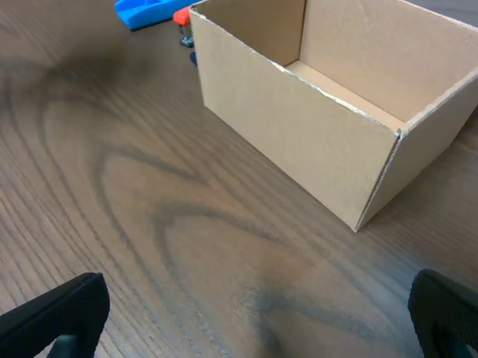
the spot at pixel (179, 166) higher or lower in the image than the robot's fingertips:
higher
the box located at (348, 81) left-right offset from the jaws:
right 0.090 m
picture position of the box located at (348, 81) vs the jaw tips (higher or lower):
higher
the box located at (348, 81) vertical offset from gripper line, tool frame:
up 0.026 m
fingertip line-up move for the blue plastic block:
left 0.149 m; up 0.086 m
